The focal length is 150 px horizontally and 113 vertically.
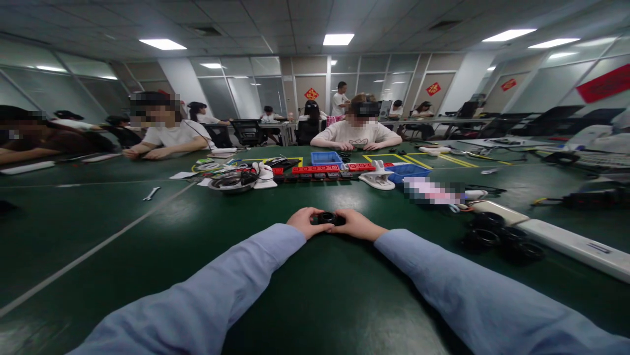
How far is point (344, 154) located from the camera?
0.895 meters

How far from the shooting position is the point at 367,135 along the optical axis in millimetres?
1176

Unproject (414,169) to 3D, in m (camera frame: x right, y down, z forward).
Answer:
(0.424, -0.059, 0.638)

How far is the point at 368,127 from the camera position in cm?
116.3

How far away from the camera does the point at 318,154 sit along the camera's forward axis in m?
0.823

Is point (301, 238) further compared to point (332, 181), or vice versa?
point (332, 181)

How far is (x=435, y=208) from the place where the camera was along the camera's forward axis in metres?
0.435

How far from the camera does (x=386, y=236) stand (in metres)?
0.279

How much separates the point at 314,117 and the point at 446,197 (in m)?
2.133

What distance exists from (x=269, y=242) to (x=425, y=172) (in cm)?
61.0

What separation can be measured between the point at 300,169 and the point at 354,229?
15.45 inches

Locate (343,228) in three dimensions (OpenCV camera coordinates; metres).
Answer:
(0.066, 0.137, 0.326)

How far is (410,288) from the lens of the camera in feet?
0.815

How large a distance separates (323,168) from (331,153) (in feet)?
0.729

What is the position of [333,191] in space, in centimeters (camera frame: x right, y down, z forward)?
(7.3, 5.5, 54.6)

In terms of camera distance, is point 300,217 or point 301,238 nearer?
point 301,238

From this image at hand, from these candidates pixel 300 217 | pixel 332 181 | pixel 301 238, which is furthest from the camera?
pixel 332 181

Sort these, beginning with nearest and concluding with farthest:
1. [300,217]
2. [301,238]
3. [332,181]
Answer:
[301,238] < [300,217] < [332,181]

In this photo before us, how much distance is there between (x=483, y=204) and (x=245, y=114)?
23.216 feet

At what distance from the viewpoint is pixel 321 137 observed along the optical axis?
1133 mm

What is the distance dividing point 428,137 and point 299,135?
3193 mm

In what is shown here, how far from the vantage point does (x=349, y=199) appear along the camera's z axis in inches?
19.76
